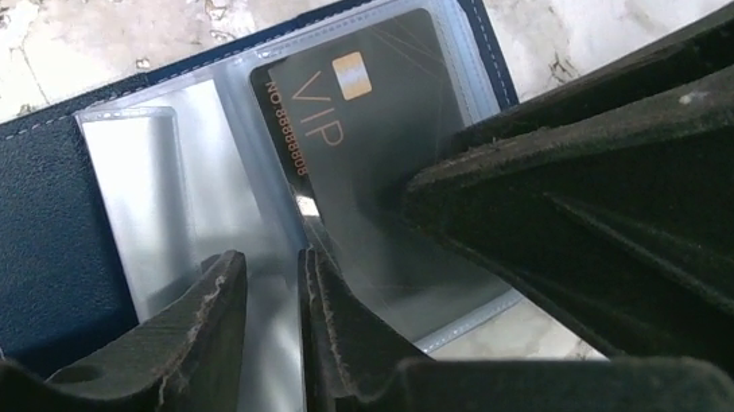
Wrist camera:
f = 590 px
[request] If someone blew on the navy card holder at x=14, y=236 from the side facing away from the middle of the photo, which way would it drift in the image, left or right?
[reply] Right.
[request] Which way should the gripper drift, right or left, to bump into the navy card holder at x=14, y=236?
[reply] Left.
